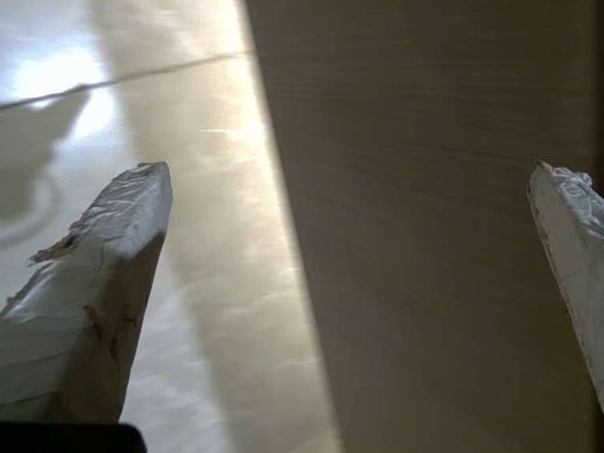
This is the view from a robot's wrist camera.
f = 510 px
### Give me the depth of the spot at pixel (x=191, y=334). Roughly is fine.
about 0.67 metres

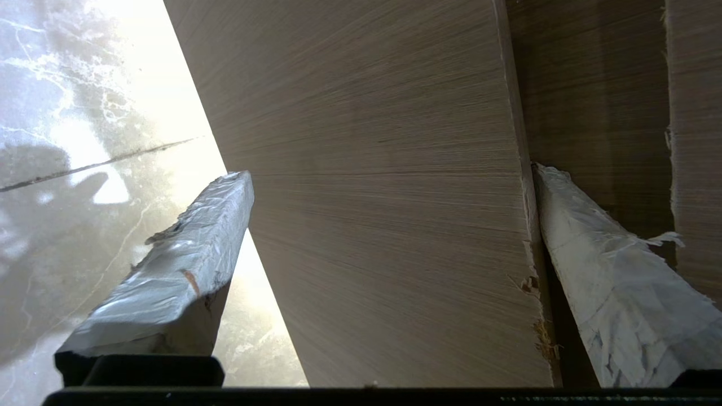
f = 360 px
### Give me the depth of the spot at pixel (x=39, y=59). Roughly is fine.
about 0.40 metres

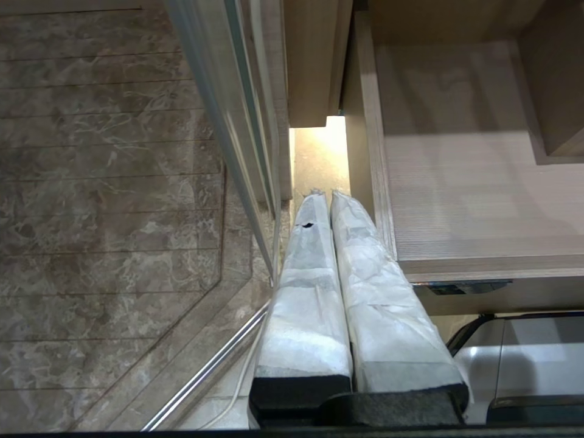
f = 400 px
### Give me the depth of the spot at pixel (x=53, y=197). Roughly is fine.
about 0.21 metres

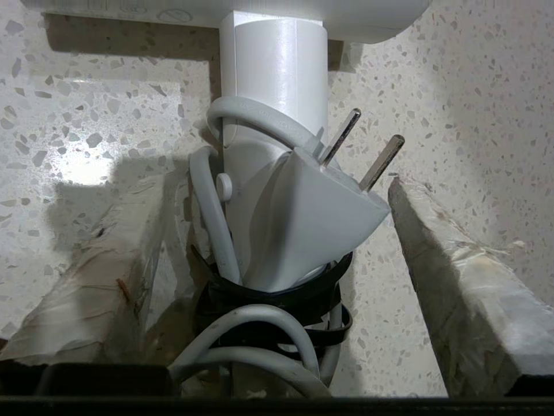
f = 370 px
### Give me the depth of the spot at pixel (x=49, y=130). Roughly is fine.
about 0.12 metres

